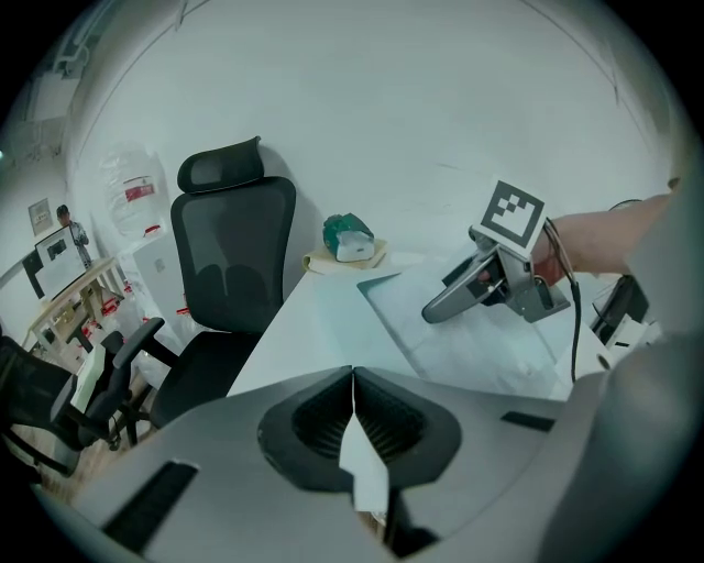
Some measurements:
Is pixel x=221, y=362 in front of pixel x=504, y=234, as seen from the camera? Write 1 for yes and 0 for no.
0
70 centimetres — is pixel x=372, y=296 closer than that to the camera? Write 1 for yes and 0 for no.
1
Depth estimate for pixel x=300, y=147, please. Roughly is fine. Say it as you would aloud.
Forty-six centimetres
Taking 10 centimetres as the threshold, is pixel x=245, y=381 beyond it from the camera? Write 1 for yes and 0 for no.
1
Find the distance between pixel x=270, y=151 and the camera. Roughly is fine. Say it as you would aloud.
Forty-seven centimetres
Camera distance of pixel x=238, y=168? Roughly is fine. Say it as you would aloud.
Forty-two centimetres
